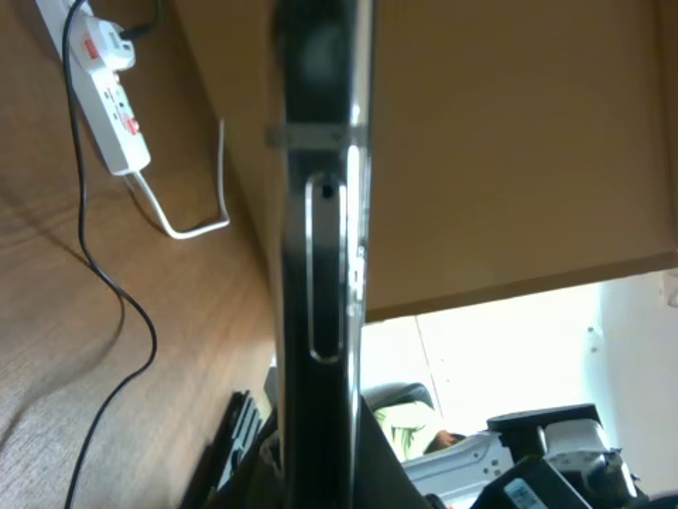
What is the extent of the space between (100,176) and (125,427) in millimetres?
256

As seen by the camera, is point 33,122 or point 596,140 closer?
point 33,122

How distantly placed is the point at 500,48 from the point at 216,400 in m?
0.718

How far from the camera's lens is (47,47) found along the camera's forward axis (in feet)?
1.465

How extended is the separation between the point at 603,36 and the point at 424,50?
11.48 inches

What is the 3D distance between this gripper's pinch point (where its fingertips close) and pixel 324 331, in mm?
44

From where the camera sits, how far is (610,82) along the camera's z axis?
774 mm

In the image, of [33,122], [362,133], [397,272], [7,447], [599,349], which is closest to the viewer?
[362,133]

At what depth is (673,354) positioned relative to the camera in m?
2.592

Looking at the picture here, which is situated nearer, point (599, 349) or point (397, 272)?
point (397, 272)

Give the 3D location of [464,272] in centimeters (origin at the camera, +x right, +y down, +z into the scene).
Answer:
(24.8, 3.5, 91.7)

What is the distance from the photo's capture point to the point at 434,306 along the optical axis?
3.085ft

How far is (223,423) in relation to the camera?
0.606 m

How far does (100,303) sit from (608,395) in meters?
2.943

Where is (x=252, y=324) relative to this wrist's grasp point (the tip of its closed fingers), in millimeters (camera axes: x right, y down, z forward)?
(-147, 87, 693)

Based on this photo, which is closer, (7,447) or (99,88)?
(7,447)

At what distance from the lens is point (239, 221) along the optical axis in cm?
85.1

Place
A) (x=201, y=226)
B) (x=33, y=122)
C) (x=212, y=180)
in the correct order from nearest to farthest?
(x=33, y=122), (x=201, y=226), (x=212, y=180)

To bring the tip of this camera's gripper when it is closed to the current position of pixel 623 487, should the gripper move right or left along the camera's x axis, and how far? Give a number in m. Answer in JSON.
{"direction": "right", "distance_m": 0.170}

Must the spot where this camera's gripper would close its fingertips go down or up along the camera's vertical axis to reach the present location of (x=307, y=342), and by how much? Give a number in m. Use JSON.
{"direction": "up", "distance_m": 0.023}

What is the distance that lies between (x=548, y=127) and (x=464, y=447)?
57.5cm

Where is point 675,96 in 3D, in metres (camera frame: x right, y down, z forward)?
(0.562, -0.263, 0.767)

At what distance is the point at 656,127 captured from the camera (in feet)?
2.576

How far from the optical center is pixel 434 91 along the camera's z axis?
31.94 inches

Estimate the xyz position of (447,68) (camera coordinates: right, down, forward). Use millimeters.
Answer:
(187, -323, 798)

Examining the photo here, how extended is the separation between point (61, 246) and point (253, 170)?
527 mm

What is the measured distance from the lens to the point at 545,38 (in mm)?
767
